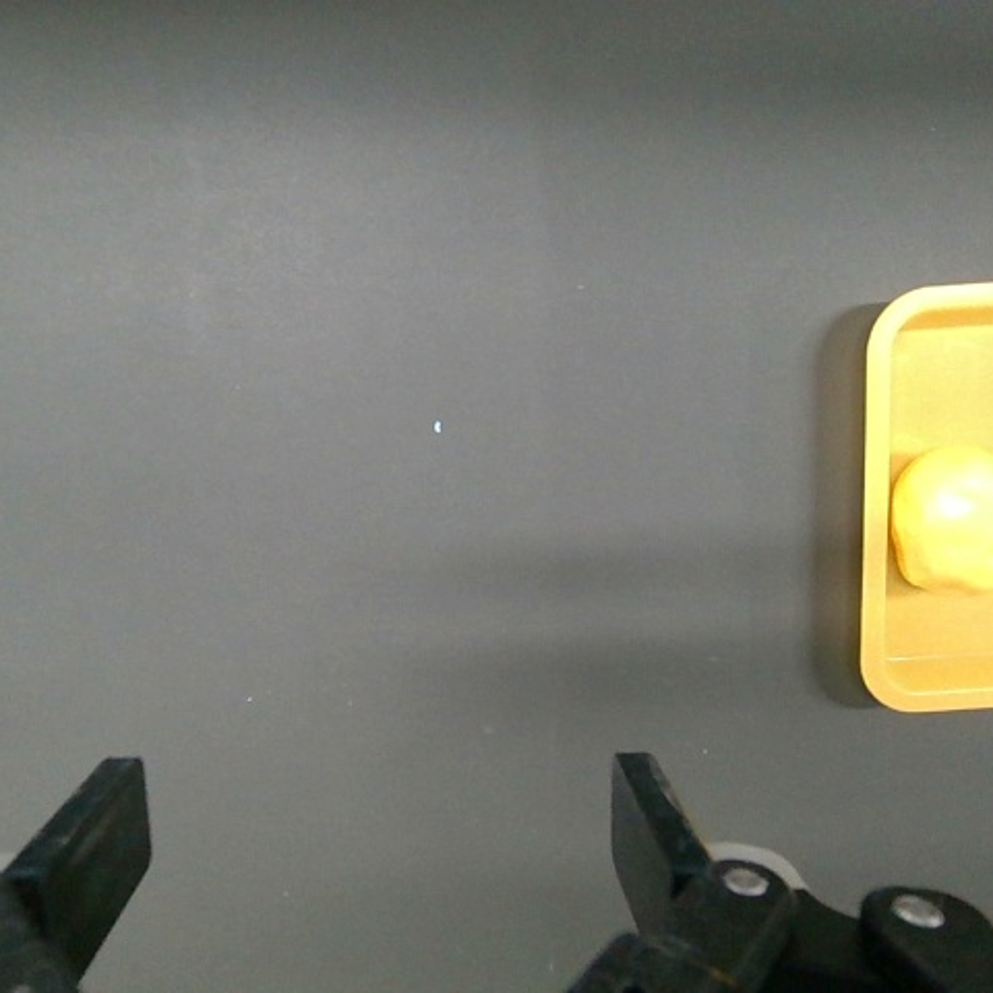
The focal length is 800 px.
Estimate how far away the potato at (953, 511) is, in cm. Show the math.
Real size ≈ 8.6 cm
Edges: (953, 445), (953, 590)
Apparent size = 590 − 445 = 145 px
Distance = focal length × real size / apparent size = 800 × 8.6 / 145 = 47.4 cm
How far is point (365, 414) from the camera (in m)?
0.507
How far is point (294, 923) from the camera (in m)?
0.563
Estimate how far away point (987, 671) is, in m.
0.520
